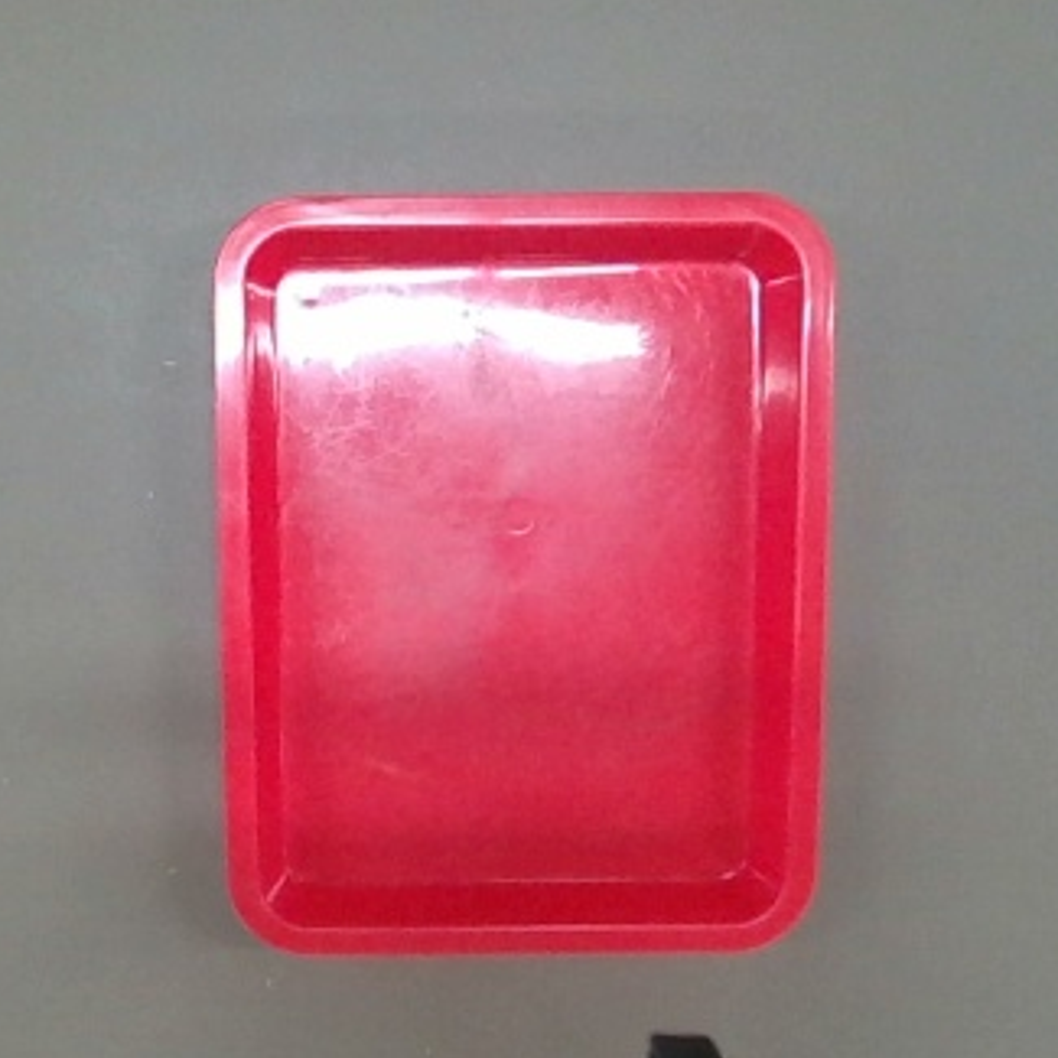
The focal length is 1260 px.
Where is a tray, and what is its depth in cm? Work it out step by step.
Position in the image: (529, 424)
Edge pixels: (524, 196), (524, 948)
Span in the image = 948 − 196 = 752 px
Actual span ≈ 32.9 cm
Distance from the camera = focal length × actual span ÷ span in the image = 1260 × 32.9 ÷ 752 = 55.1 cm
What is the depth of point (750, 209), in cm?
53.0
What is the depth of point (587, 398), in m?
0.56
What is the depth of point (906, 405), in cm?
56.5
